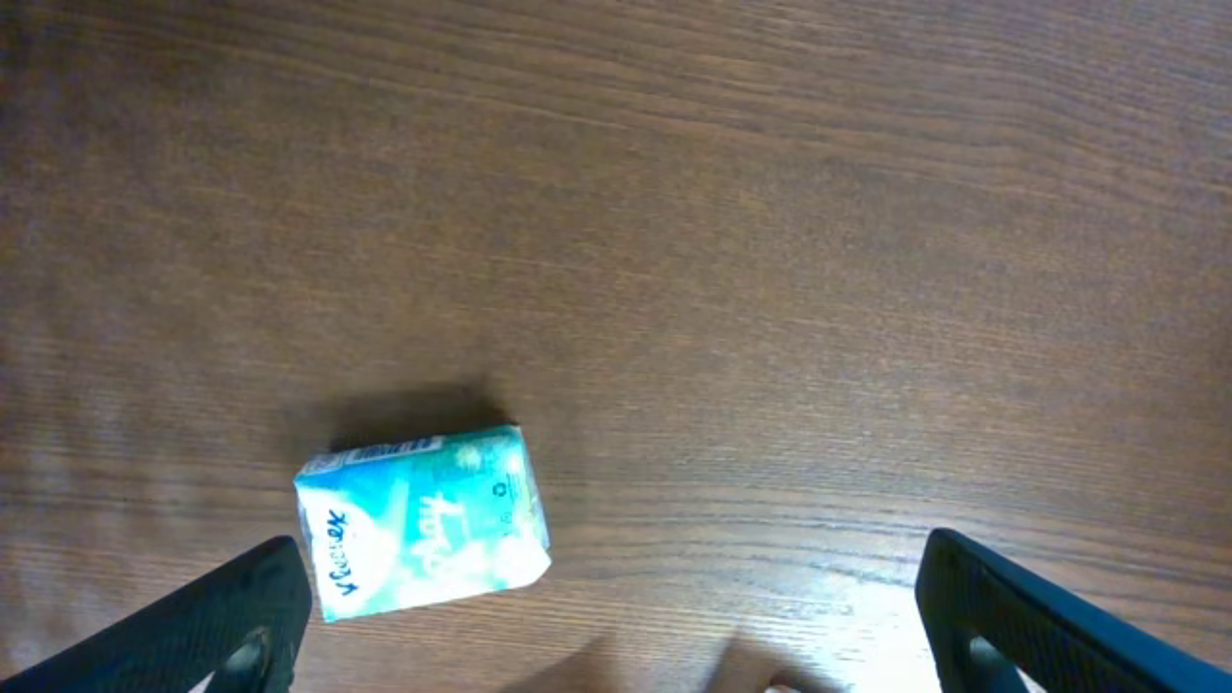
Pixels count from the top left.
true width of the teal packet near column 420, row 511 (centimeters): 7.5
